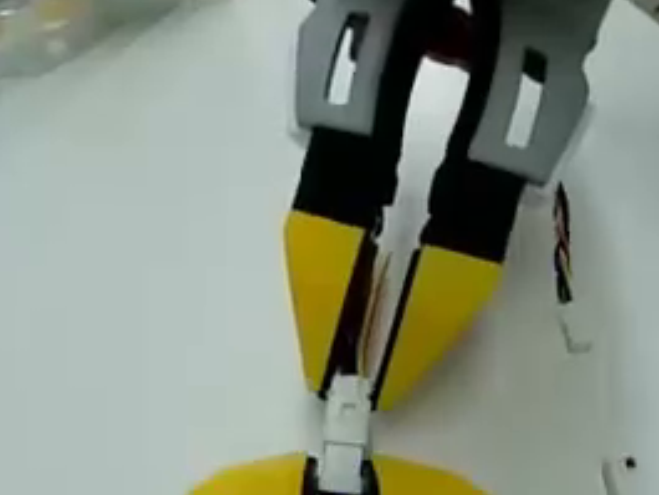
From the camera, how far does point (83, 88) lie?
1.338ft

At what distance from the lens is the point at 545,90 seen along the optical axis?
0.122 meters

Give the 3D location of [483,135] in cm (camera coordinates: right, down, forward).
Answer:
(3.8, -2.8, 12.5)

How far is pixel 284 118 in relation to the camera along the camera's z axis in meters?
0.302

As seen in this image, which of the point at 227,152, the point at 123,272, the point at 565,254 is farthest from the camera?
the point at 227,152

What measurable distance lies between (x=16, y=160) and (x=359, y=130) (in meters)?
0.300

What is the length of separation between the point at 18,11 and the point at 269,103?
418 millimetres

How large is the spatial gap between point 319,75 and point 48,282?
0.163m

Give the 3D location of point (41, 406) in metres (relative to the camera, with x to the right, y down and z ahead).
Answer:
(-0.105, 0.059, 0.164)

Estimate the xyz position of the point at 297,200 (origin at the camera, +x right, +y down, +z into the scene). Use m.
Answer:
(-0.008, -0.012, 0.133)

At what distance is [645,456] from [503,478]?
43 millimetres

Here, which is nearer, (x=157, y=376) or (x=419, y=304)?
(x=419, y=304)

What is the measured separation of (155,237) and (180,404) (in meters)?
0.094

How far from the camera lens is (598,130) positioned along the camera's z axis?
252mm

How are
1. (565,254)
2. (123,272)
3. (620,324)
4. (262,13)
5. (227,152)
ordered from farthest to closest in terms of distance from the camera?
(262,13), (227,152), (123,272), (565,254), (620,324)

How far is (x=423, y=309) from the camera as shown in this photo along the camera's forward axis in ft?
0.419

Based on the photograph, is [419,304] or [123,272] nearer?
[419,304]

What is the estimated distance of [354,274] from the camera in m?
0.133

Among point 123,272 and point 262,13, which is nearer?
point 123,272

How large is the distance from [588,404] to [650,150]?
0.160 m

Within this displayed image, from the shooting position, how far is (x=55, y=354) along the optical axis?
18.2 cm

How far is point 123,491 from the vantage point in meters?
0.138

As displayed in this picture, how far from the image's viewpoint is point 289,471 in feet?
0.343
